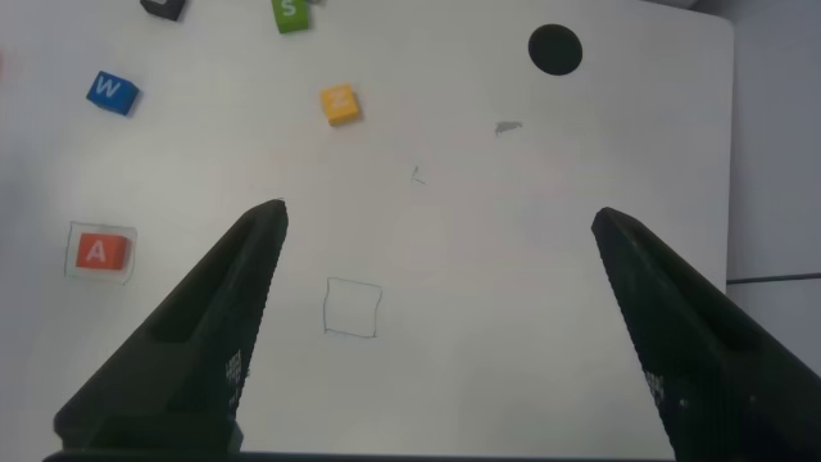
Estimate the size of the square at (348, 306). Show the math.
Real span ≈ 4.8 cm
Edge pixels: (325, 303), (377, 312)
Span in the image = √((377 - 325)² + (312 - 303)²) = 53 px
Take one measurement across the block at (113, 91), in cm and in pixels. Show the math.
Real span ≈ 3.0 cm
Edge pixels: (105, 108), (120, 78)
Span in the image = √((120 - 105)² + (108 - 78)²) = 34 px
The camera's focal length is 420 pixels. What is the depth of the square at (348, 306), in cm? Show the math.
Distance from the camera = focal length × real span / span in the image = 420 × 4.8 / 53 = 38.0 cm
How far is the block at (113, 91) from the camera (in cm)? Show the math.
Distance from the camera = focal length × real span / span in the image = 420 × 3.0 / 34 = 37.1 cm
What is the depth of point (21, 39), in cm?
38.8
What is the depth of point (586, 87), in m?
0.431
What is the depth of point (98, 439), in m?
0.064
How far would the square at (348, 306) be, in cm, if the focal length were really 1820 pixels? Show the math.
Distance from the camera = focal length × real span / span in the image = 1820 × 4.8 / 53 = 164.8 cm
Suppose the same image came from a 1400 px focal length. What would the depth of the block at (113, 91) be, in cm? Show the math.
Distance from the camera = focal length × real span / span in the image = 1400 × 3.0 / 34 = 123.5 cm
